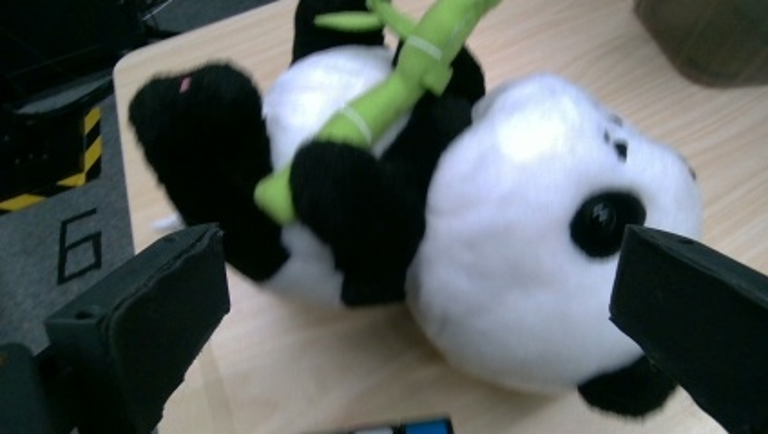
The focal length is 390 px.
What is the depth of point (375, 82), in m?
0.166
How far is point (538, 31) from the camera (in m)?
0.333
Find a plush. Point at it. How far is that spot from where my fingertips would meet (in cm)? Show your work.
Where the fingertips would meet: at (419, 239), depth ≈ 11.2 cm
Plush: at (462, 221), depth ≈ 13.4 cm
Ahead = object depth - fingertip depth = 13.4 - 11.2 = 2.2 cm
Right of the fingertips ≈ 1.7 cm
Down from the fingertips ≈ -0.5 cm
Straight-line distance = sqrt(ahead^2 + right^2 + down^2) = sqrt(2.2^2 + 1.7^2 + (-0.5)^2) = 2.8 cm
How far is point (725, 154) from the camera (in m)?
0.251
